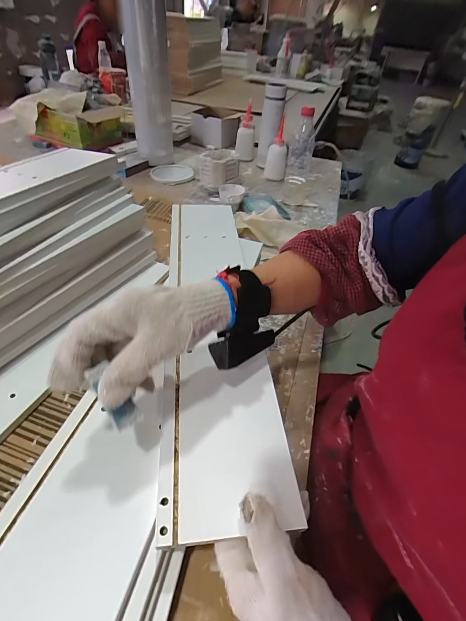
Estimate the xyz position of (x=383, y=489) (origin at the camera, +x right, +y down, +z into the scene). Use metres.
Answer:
(0.106, 0.125, 0.217)

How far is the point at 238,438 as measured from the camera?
0.298 m

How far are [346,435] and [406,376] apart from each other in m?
0.160

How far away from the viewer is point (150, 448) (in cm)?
29.3

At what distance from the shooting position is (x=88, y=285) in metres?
0.464

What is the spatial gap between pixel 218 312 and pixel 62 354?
12.3 centimetres

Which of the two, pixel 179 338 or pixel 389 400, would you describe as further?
pixel 179 338

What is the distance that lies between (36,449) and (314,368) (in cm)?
36.4

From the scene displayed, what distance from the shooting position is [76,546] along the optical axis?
9.49 inches

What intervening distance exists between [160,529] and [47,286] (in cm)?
32.7

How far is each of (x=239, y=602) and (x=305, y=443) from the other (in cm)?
18.1

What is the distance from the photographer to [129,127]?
110.0 cm

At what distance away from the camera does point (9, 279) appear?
1.218 ft

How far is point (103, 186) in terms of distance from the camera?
477 millimetres

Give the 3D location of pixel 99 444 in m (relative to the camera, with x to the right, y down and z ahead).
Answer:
(-0.125, 0.125, 0.290)

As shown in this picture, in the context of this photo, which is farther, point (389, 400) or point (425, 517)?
point (389, 400)

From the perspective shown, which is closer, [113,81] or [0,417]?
[0,417]

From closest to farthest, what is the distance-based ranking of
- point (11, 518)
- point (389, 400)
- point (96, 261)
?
1. point (389, 400)
2. point (11, 518)
3. point (96, 261)

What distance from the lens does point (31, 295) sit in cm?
39.7

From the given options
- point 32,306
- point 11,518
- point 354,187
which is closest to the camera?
point 11,518

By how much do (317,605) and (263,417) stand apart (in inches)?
5.60

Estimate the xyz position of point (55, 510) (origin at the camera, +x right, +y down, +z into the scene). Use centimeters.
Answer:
(-14.5, 16.3, 25.2)

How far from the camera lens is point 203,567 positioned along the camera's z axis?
28.0cm
